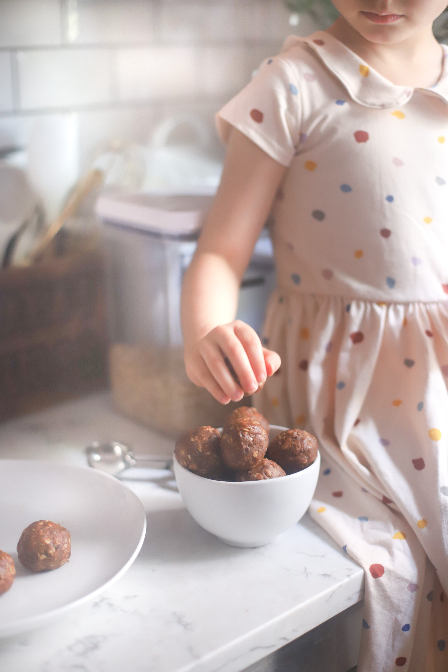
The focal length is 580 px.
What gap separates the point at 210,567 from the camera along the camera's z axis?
17.5 inches

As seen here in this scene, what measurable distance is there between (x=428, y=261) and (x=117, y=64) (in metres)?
0.53

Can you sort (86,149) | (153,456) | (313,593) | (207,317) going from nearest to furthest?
(313,593)
(207,317)
(153,456)
(86,149)

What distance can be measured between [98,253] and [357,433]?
1.28 ft

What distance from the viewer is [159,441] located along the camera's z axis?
0.66 metres

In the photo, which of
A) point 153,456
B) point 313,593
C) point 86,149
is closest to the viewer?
point 313,593

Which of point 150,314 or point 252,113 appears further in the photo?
point 150,314

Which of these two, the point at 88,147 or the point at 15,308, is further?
the point at 88,147

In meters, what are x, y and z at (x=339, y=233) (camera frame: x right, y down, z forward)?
(0.11, -0.10, 0.55)

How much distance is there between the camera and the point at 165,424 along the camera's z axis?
2.16ft

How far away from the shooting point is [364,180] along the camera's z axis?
21.0 inches

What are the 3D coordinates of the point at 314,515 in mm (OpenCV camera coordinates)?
(79, 157, 506)

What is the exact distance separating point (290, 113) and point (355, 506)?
358 mm

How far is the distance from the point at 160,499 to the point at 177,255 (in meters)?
0.25

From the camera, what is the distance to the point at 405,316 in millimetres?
553

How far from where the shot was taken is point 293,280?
1.98 ft

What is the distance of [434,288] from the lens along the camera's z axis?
552mm

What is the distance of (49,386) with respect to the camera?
2.44 ft

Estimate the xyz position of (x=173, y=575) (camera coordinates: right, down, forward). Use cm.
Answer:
(-4, 18, 44)

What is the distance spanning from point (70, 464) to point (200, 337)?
0.51ft

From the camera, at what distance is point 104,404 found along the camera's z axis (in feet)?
2.47

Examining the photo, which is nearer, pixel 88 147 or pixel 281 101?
pixel 281 101

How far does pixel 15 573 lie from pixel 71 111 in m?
0.60
